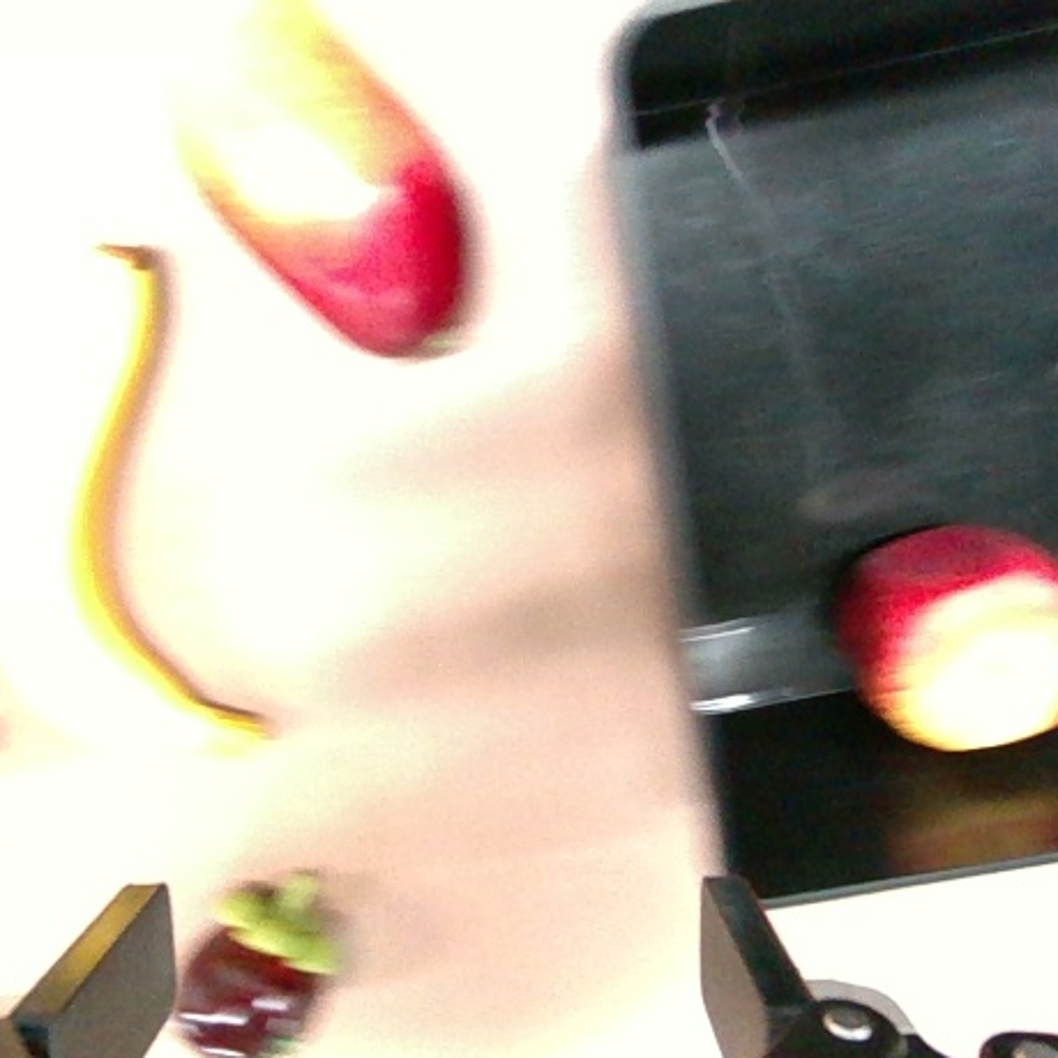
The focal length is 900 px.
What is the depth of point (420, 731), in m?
0.36
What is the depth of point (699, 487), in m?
0.33
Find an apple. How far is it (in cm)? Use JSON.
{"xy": [969, 635], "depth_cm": 27.9}
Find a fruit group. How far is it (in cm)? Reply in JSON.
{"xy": [252, 985], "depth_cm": 34.8}
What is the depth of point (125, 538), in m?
0.33
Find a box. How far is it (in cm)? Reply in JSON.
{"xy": [930, 224], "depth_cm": 29.6}
